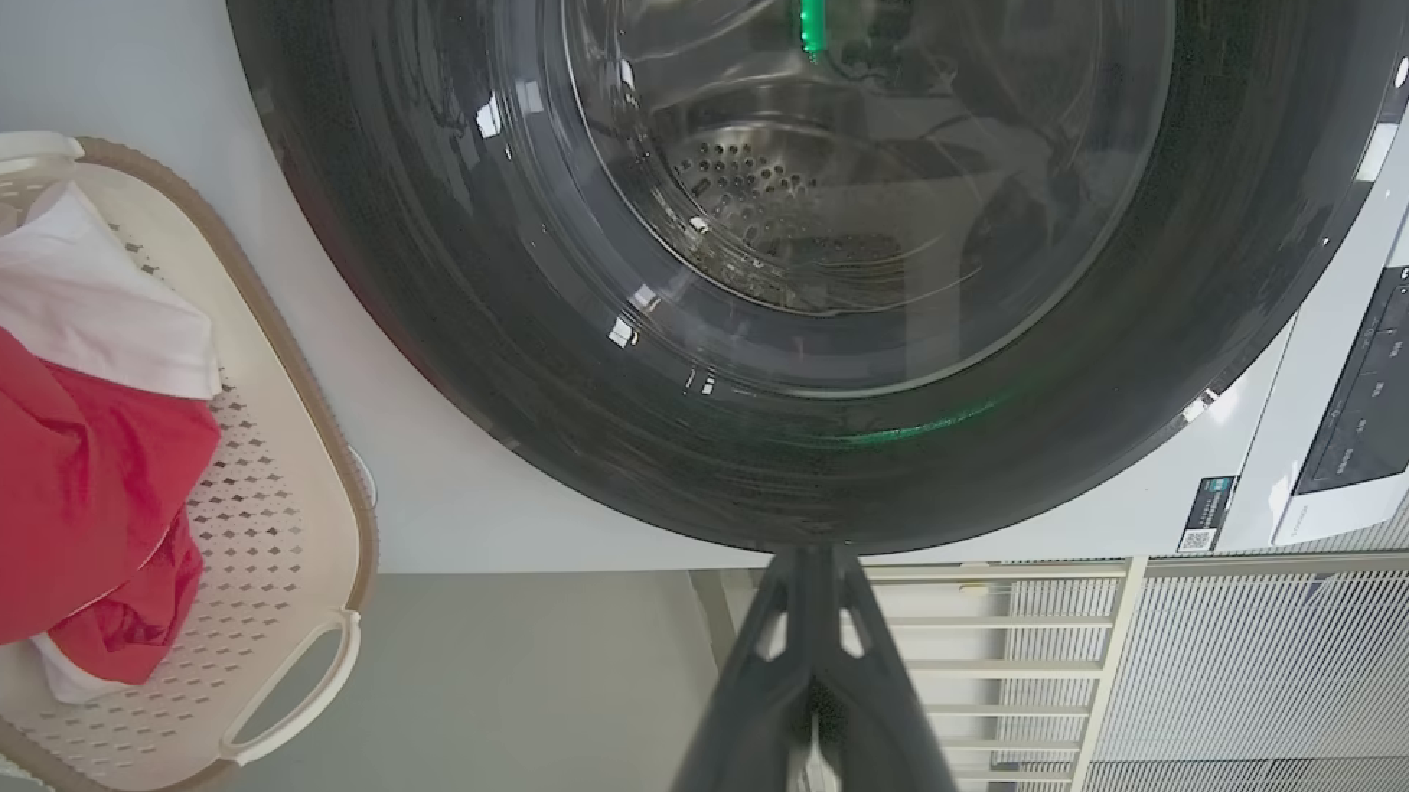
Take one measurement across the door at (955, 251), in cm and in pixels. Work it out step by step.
Actual size ≈ 46.6 cm
Opposite edges: (328, 251), (1334, 251)
Size in the image = 1334 - 328 = 1006 px
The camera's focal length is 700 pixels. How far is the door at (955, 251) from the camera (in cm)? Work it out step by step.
Distance from the camera = focal length * actual size / size in the image = 700 * 46.6 / 1006 = 32.4 cm
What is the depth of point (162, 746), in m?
0.349
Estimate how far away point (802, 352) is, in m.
0.413
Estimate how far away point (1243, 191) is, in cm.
30.4
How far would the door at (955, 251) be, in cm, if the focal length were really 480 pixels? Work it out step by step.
Distance from the camera = focal length * actual size / size in the image = 480 * 46.6 / 1006 = 22.2 cm
